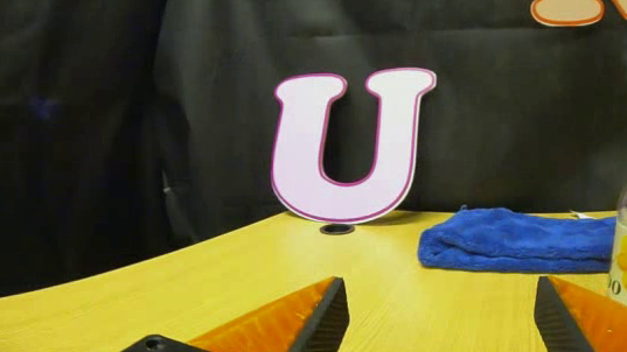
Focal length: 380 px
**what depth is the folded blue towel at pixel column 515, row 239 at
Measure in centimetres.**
35.2

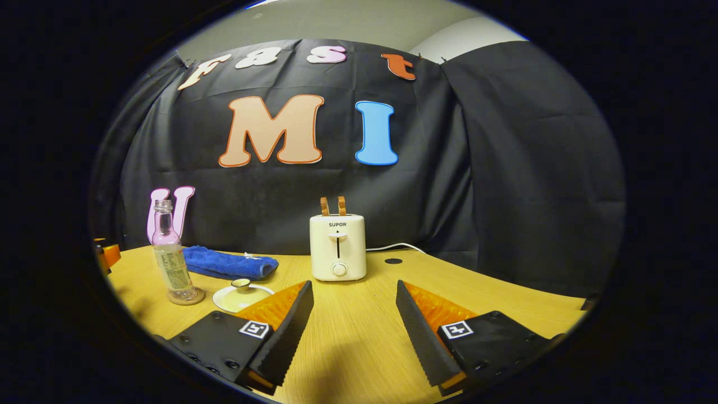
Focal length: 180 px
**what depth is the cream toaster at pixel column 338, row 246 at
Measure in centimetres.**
37.1

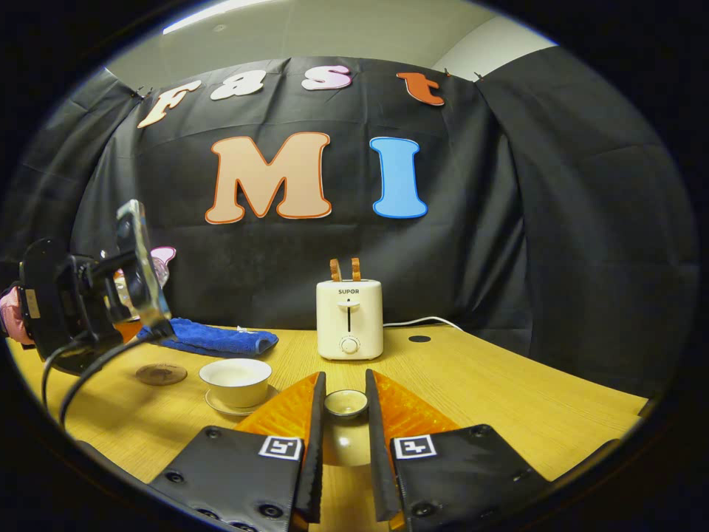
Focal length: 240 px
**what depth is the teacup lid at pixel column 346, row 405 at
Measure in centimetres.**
10.9

